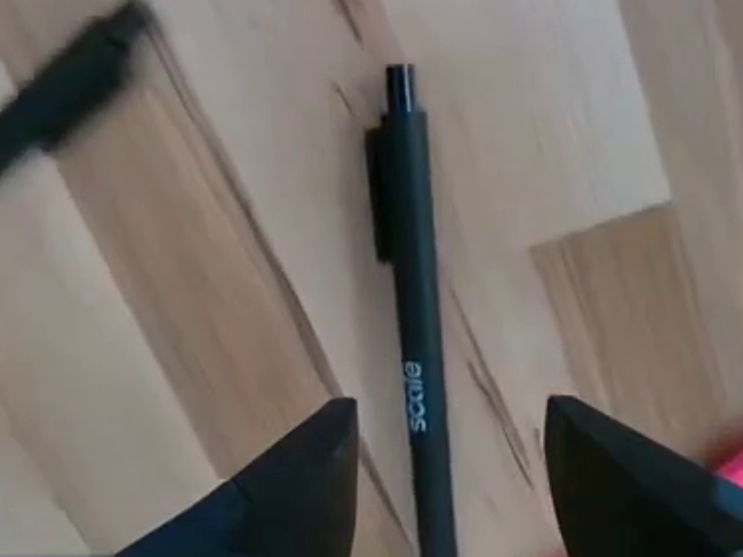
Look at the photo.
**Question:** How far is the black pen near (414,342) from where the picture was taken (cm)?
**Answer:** 15.1 cm

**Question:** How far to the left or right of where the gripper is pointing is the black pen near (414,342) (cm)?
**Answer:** left 0.7 cm

